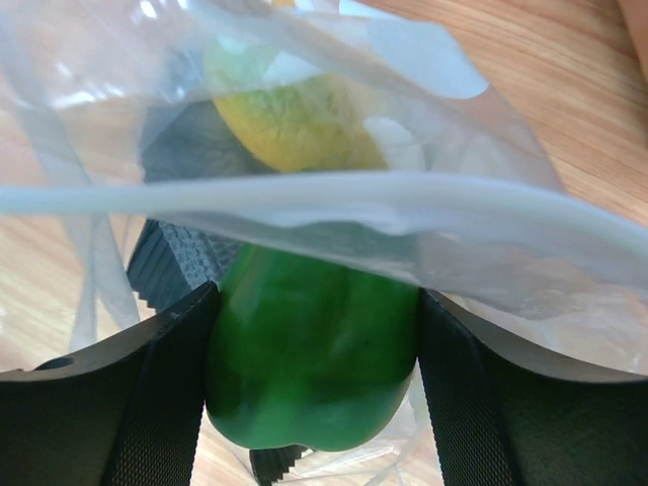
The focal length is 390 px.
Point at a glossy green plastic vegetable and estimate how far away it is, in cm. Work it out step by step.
Location: (311, 358)
Endpoints: (210, 339), (409, 377)
Span in pixels = √((409 − 210)² + (377 − 339)²) = 203 px
Real span ≈ 6.3 cm
Distance from the camera = focal length × real span / span in pixels = 390 × 6.3 / 203 = 12.1 cm
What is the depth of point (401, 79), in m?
0.194
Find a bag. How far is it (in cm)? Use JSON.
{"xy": [147, 108], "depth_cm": 21.4}
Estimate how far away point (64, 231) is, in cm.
23.2
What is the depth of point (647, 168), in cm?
18.8
